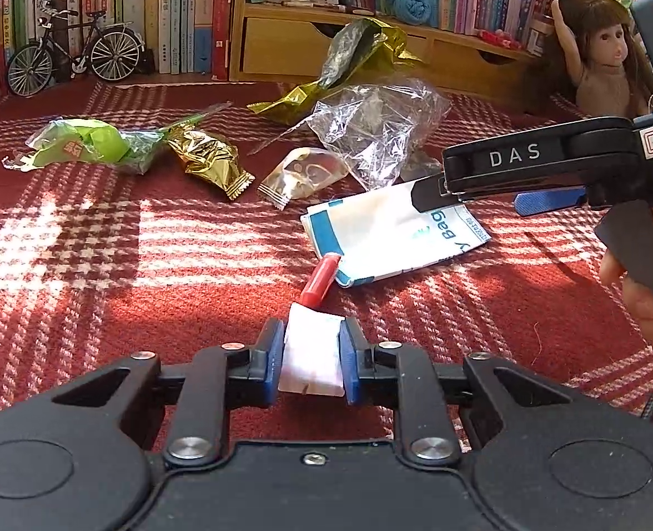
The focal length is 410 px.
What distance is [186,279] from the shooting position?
0.205 meters

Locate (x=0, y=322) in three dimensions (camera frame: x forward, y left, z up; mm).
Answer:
(158, 161, -33)

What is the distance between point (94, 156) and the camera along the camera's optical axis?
7.92 inches

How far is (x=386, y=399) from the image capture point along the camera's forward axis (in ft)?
0.329

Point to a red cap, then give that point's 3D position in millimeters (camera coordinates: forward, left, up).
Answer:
[319,279], at (207, 3, -7)

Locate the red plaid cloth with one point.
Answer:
[38, 266]

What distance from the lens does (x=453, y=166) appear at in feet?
0.564

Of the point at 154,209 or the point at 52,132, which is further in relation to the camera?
the point at 154,209

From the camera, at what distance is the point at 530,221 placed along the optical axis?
306 millimetres

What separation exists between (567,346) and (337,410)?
0.143 meters

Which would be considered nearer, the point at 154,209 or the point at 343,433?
the point at 343,433

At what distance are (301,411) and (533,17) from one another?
2.160 ft

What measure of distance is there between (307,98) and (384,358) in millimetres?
267

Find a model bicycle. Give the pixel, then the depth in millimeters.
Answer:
(75, 52), 381 millimeters

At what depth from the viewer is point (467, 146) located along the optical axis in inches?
6.51

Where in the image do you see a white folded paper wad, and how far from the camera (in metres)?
(310, 360), 0.143 metres

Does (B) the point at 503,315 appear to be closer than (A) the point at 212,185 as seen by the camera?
Yes

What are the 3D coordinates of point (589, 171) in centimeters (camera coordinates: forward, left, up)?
(13.5, -10.3, 3.4)

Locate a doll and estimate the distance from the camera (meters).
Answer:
[600, 61], 0.431 meters

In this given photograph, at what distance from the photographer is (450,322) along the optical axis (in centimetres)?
21.4

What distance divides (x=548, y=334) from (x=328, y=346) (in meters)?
0.148

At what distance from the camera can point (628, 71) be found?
16.70 inches
